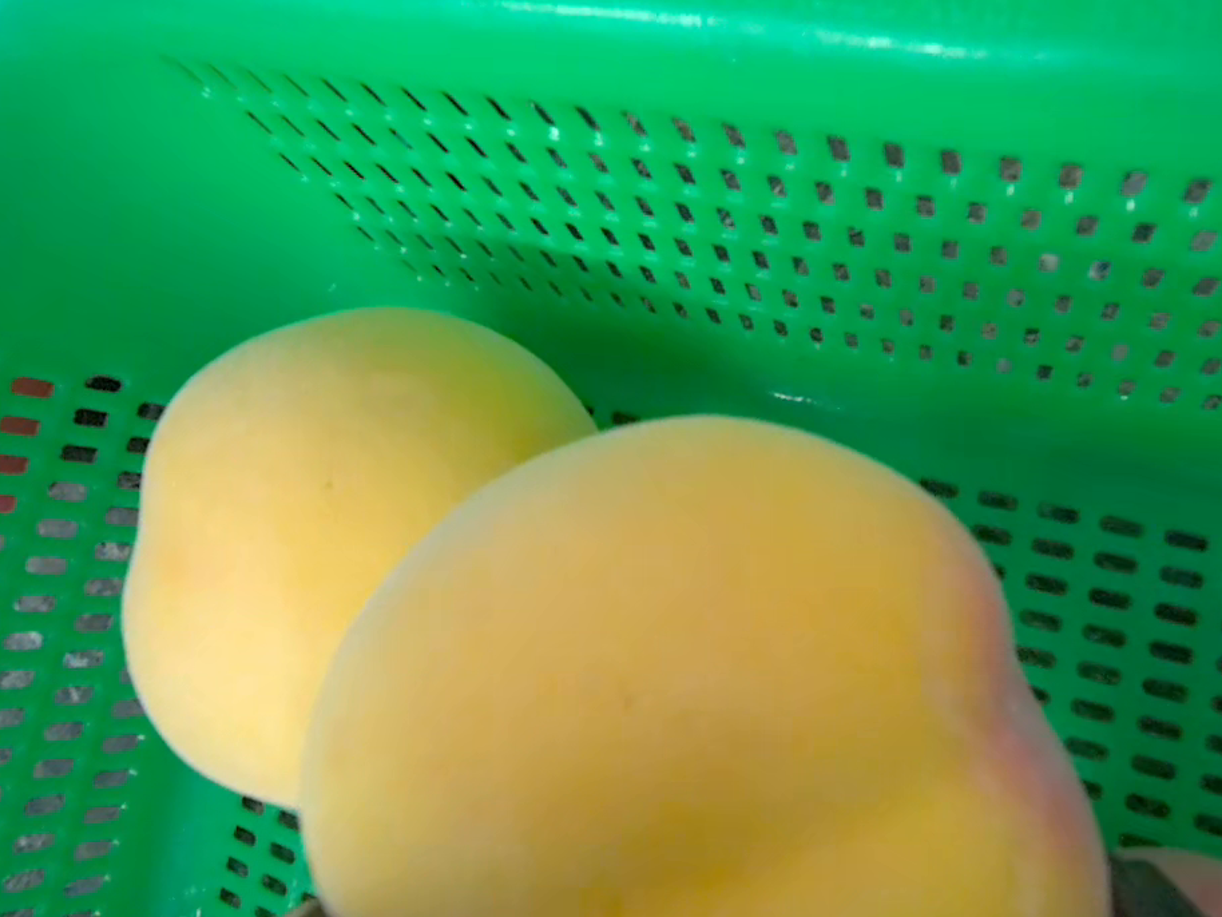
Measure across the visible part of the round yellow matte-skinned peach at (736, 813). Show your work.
Physical size ≈ 6.5 cm
Edge pixels: (304, 813), (1087, 813)
Apparent size = 1087 - 304 = 783 px
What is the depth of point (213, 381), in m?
0.14
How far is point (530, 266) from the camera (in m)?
0.17
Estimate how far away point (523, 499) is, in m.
0.08
